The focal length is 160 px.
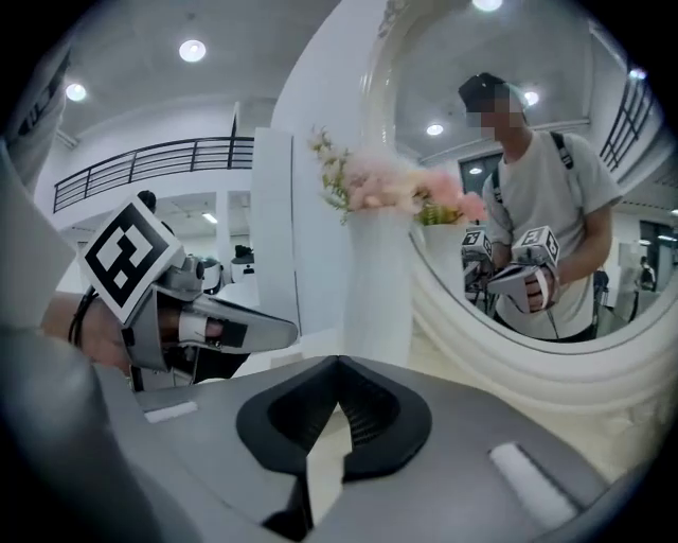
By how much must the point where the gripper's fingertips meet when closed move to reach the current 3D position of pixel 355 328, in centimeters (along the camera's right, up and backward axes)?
(2.7, -1.1, -7.5)

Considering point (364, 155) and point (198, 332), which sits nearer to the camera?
point (198, 332)

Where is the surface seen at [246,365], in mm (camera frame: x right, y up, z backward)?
(-255, -253, -370)

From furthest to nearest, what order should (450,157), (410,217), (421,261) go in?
(450,157) → (421,261) → (410,217)

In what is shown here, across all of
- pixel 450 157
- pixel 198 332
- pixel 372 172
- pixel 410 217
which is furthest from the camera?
pixel 450 157

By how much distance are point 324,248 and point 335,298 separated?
18.5 centimetres

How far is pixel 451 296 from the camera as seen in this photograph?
0.602 feet

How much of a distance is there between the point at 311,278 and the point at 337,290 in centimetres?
25.8

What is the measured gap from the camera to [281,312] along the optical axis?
1011mm

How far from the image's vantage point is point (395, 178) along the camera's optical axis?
13.2cm

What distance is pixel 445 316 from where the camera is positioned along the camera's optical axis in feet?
0.545

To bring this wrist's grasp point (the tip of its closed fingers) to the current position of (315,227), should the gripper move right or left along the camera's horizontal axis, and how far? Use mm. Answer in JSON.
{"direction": "left", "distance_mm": 91}

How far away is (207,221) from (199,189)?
38.59 inches

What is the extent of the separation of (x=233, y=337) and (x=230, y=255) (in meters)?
3.334

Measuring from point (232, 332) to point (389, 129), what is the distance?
0.392 metres

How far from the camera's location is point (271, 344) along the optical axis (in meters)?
0.129

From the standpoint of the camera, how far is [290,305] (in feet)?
3.383

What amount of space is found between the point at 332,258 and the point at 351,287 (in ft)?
1.148

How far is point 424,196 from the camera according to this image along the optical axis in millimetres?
147

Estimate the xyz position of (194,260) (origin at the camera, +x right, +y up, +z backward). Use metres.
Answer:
(-0.138, 0.013, -0.122)

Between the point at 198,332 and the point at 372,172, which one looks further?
the point at 372,172

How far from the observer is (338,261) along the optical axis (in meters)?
0.492

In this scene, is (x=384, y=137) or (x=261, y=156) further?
(x=261, y=156)

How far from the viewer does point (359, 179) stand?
13.8cm

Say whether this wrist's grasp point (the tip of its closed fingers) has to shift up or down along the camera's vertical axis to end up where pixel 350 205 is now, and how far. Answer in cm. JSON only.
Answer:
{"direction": "up", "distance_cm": 12.4}

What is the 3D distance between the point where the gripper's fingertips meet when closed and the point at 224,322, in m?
0.080

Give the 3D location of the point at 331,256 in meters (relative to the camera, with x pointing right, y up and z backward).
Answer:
(-0.026, 0.059, -0.538)
